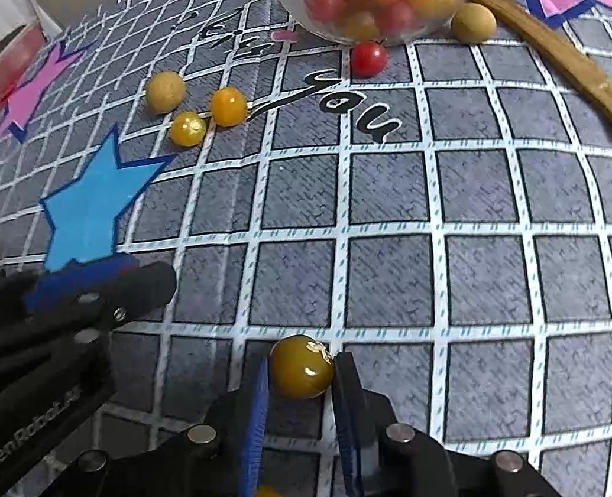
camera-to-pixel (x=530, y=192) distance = 5 inches
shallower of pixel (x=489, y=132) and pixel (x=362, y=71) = pixel (x=489, y=132)
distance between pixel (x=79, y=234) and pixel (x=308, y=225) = 6 inches
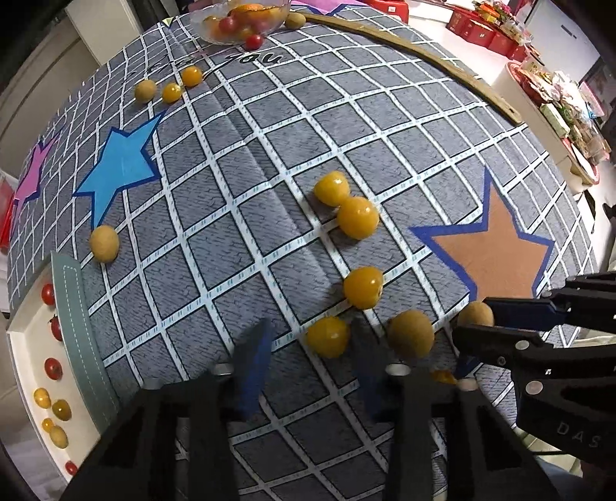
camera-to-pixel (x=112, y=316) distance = 5 inches
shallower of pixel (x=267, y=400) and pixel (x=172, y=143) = pixel (x=267, y=400)
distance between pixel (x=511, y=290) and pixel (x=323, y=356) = 6 inches
